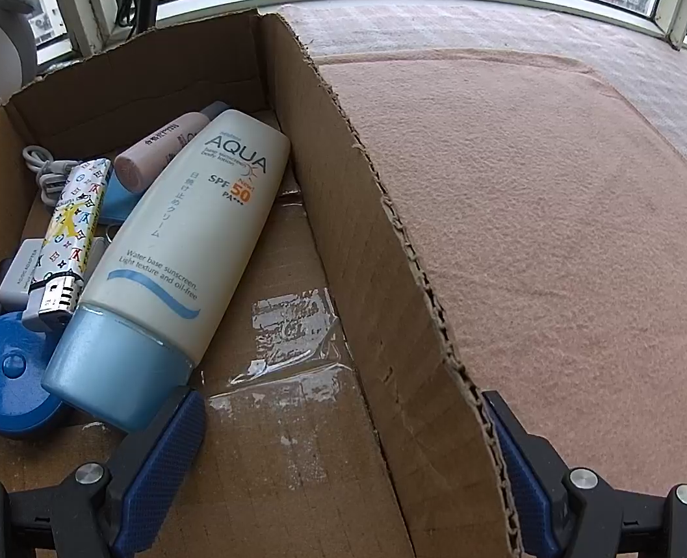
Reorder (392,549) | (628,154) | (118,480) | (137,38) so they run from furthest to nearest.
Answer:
1. (628,154)
2. (137,38)
3. (392,549)
4. (118,480)

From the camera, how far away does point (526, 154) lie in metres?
0.198

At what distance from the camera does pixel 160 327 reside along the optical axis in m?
0.105

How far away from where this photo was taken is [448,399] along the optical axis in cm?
7.0

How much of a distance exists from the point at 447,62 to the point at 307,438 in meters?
0.273

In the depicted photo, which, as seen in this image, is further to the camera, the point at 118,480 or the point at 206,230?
the point at 206,230

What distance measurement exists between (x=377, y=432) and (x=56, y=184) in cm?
17.5

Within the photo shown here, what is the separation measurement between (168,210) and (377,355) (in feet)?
0.269

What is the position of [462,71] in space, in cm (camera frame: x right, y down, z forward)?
(8.6, -14.9, 25.3)

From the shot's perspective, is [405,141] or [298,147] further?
[405,141]

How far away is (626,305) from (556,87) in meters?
0.195

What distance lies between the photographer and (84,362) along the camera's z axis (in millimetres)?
94

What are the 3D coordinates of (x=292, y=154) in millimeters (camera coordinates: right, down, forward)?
(-24, -58, 179)

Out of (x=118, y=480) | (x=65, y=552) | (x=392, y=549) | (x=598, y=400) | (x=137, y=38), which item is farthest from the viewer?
(x=137, y=38)

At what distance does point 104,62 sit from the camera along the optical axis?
0.162 metres

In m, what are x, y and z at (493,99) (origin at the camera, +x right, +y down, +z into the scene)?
(0.099, -0.118, 0.232)

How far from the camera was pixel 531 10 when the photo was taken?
396 millimetres

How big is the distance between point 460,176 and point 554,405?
115 mm

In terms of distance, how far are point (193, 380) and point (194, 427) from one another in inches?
0.94

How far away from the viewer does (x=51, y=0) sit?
26.3cm

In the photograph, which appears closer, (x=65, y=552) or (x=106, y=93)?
(x=65, y=552)

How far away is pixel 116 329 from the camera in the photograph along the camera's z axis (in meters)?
0.099

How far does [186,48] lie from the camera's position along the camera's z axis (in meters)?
0.173
